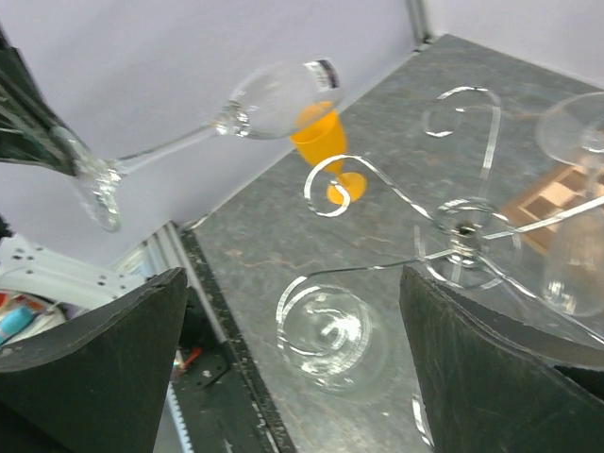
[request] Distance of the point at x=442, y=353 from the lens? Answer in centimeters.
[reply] Depth: 10.7 centimeters.
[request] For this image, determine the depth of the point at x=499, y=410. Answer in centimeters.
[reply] I'd estimate 7.7 centimeters.
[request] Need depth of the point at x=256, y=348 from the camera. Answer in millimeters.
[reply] I'd estimate 647 millimeters.
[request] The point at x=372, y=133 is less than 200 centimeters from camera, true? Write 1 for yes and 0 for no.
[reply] 1
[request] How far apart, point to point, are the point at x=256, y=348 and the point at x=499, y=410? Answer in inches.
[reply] ~23.7 inches
